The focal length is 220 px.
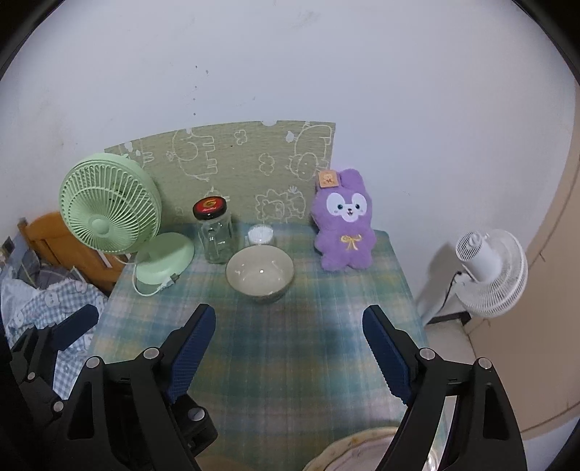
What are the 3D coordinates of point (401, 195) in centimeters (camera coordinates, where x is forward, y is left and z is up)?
(53.0, -30.2, 14.1)

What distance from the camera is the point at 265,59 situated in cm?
31.8

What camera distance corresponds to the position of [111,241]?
1.007 feet

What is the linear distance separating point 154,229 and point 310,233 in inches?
14.62

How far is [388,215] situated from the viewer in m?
0.575

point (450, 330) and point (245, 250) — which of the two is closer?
point (245, 250)

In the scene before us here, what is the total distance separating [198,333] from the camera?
91 millimetres

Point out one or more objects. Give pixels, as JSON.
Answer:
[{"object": "white floor fan", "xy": [489, 272]}]

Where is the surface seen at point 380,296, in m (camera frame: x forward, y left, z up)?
(0.434, -0.194, -0.102)

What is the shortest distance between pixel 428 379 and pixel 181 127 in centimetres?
55.5

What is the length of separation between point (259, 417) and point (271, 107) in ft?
1.846

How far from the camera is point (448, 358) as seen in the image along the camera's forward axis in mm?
931

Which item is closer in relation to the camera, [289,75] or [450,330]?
[289,75]

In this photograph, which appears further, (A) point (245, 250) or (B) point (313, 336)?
(A) point (245, 250)

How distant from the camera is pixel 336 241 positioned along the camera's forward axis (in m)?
0.455

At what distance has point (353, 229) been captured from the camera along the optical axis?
0.448 metres

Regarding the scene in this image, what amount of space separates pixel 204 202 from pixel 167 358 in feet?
1.355

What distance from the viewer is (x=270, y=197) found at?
1.781 feet
